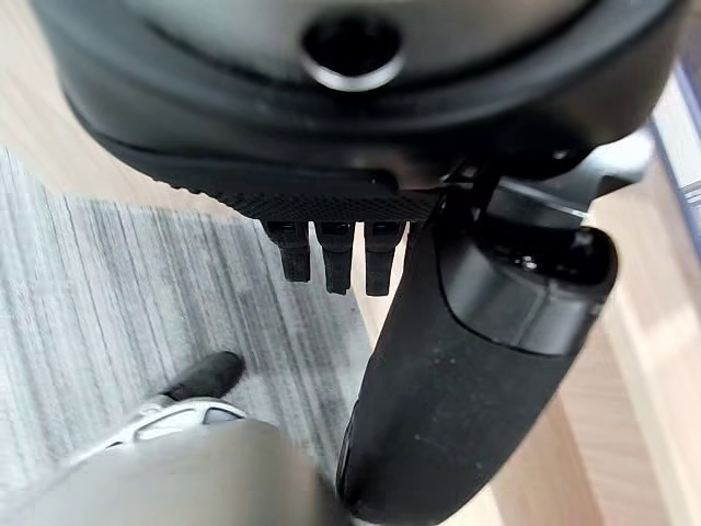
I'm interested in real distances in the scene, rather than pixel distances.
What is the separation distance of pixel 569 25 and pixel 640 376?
30.7 centimetres

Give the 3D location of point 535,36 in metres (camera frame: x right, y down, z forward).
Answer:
(0.020, -0.028, 0.039)

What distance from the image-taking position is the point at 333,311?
0.62 meters

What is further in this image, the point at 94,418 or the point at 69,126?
the point at 94,418

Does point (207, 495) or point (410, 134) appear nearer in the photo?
point (410, 134)

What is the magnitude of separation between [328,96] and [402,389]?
0.182ft

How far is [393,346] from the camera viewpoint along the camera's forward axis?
0.234ft

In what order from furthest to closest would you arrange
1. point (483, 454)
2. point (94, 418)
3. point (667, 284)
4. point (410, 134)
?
point (94, 418)
point (667, 284)
point (483, 454)
point (410, 134)

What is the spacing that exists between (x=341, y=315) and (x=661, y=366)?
455 mm

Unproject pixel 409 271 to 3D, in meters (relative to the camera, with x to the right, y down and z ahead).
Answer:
(0.009, -0.001, 0.068)

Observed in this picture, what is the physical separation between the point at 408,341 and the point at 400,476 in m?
0.04

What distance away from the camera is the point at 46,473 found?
428 millimetres

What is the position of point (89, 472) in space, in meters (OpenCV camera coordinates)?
(-0.084, 0.060, 0.100)

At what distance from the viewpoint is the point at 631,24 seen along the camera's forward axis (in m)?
0.04

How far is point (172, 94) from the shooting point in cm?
4.4

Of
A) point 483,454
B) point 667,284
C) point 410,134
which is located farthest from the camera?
point 667,284

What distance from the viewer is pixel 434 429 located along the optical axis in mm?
70

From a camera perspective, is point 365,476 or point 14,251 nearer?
point 365,476

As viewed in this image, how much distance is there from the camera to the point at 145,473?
0.09 m

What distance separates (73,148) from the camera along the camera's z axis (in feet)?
1.21

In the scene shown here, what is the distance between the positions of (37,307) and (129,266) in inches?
4.82

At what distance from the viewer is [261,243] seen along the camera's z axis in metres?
0.59

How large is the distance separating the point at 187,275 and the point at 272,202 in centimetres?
52.6
